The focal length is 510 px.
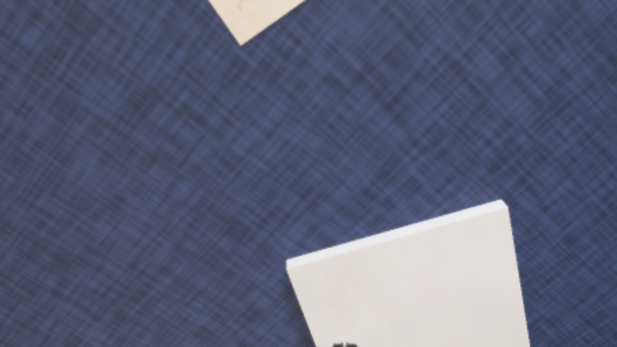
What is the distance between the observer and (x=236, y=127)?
0.523ft

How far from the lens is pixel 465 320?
0.601 ft

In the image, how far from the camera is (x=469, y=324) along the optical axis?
18.4 cm

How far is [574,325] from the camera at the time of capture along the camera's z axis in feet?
0.634

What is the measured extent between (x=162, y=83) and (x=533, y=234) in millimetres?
133

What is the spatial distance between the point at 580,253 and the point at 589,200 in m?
0.021

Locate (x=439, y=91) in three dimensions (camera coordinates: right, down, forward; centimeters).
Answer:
(4.0, -2.5, 15.7)

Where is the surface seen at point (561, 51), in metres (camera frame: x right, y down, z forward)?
(0.076, -0.037, 0.154)

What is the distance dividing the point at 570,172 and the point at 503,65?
0.045m

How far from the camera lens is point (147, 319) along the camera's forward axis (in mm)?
186

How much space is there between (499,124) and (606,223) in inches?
2.23

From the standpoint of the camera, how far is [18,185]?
16.4 cm

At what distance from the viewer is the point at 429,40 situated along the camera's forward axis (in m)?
0.151

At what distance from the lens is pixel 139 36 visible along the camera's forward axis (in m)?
0.148
